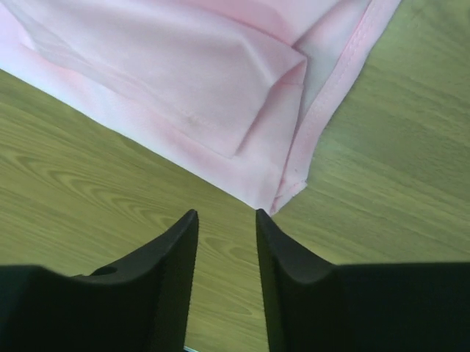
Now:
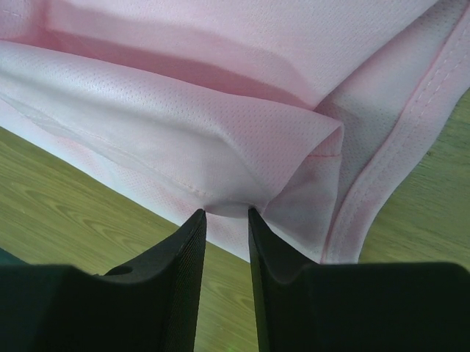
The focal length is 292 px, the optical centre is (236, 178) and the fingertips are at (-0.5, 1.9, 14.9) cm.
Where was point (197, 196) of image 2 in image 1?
[191, 121]
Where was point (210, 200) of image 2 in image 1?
[201, 126]
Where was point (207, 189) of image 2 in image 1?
[201, 114]
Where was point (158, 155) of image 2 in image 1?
[166, 81]
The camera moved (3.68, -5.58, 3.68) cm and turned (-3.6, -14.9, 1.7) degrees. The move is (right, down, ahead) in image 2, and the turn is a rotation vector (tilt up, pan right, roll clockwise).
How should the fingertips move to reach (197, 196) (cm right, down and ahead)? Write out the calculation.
Match in image 1: (191, 121)
Lens distortion: small
With the camera's turn undone = (191, 121) rotated by (3.6, 14.9, -1.7) degrees = (265, 102)
Disparity in y = 102 − 196 = -94 px
Pixels from centre = 102 − 178 = -76 px
Depth = (focal length × move down − pixels from centre × move ahead) ÷ disparity = (292 × (-5.58) − (-76) × 3.68) ÷ (-94) = (-1629.36 − (-279.68)) ÷ (-94) = -1349.68 ÷ (-94) = 14.4 cm
Right of the camera = (x − centre x) × depth ÷ focal length = (197 − 236) × 14.4 ÷ 292 = -1.9 cm
Down from the camera = (y − centre y) × depth ÷ focal length = (196 − 178) × 14.4 ÷ 292 = 0.9 cm
From the fingertips = (right, down, depth) − fingertips = (-1.9, 0.9, 14.4) − (-0.5, 1.9, 14.9) = (-1.4, -1.0, -0.5) cm
Between the fingers? maybe
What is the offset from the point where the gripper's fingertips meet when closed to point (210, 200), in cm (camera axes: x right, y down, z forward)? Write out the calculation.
Match in image 1: (201, 126)
Lens distortion: small
With the camera's turn undone = (201, 126) rotated by (3.6, 14.9, -1.7) degrees = (276, 107)
Disparity in y = 107 − 200 = -93 px
Pixels from centre = 107 − 178 = -71 px
Depth = (focal length × move down − pixels from centre × move ahead) ÷ disparity = (292 × (-5.58) − (-71) × 3.68) ÷ (-93) = (-1629.36 − (-261.28)) ÷ (-93) = -1368.08 ÷ (-93) = 14.7 cm
Right of the camera = (x − centre x) × depth ÷ focal length = (210 − 236) × 14.7 ÷ 292 = -1.3 cm
Down from the camera = (y − centre y) × depth ÷ focal length = (200 − 178) × 14.7 ÷ 292 = 1.1 cm
From the fingertips = (right, down, depth) − fingertips = (-1.3, 1.1, 14.7) − (-0.5, 1.9, 14.9) = (-0.8, -0.8, -0.2) cm
Between the fingers? yes
